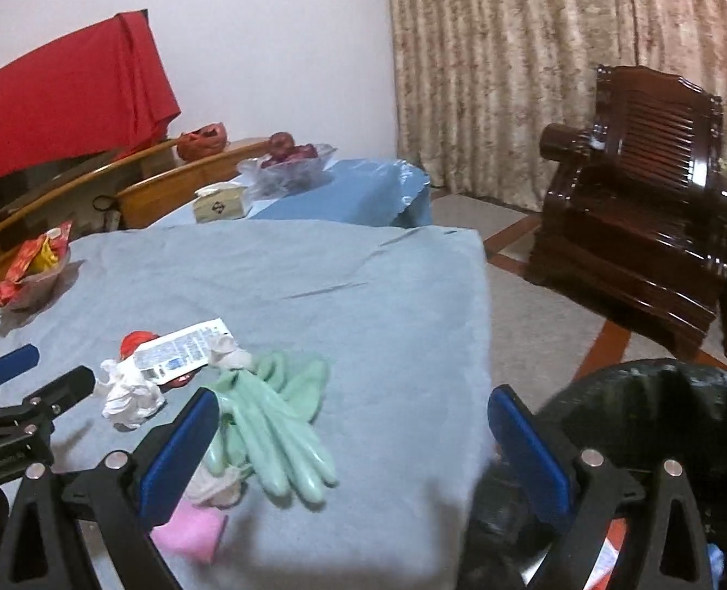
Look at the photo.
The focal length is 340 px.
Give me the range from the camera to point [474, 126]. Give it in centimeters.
193.8 centimeters

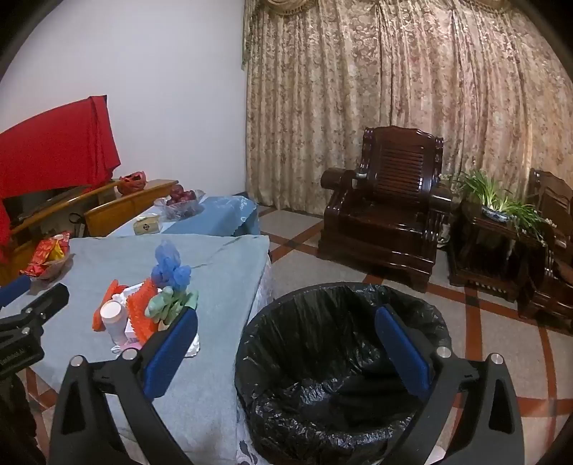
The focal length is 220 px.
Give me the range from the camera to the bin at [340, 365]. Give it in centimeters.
40.9 centimeters

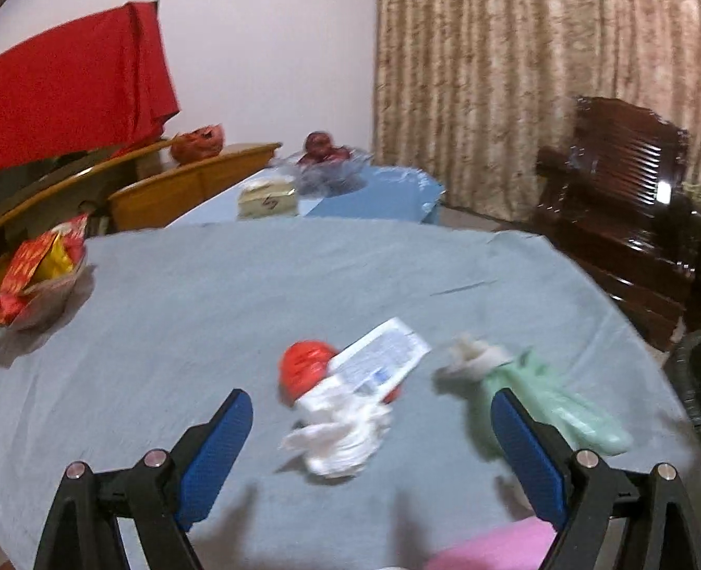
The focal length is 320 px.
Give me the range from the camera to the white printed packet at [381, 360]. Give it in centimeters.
24.6 centimeters

